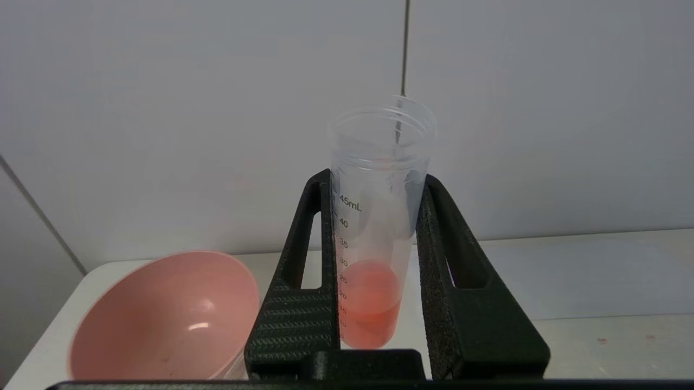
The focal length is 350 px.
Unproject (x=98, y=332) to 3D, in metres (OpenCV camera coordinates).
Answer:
(-0.212, 0.122, 0.300)

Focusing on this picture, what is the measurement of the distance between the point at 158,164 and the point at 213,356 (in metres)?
0.200

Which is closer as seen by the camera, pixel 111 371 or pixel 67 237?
pixel 111 371

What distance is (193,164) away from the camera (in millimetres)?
362

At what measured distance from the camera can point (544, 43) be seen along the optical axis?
0.305 m

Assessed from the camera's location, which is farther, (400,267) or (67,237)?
(67,237)

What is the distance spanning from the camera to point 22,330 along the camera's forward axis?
0.568m

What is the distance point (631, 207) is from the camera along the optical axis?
42.5 cm

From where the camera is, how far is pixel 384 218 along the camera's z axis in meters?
0.110

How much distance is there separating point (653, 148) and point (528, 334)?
43.4cm

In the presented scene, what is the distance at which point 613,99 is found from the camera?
1.110 ft

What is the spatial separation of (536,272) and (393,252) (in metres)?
0.357

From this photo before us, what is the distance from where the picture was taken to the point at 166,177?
0.369 metres

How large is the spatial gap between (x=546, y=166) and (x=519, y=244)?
0.356 feet

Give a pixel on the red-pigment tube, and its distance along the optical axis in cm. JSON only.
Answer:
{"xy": [374, 243], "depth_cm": 11.6}

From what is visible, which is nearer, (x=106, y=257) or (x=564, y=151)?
(x=564, y=151)

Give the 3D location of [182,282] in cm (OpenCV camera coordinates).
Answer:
(-16.4, 9.2, 35.6)

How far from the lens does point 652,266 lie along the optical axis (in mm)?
399
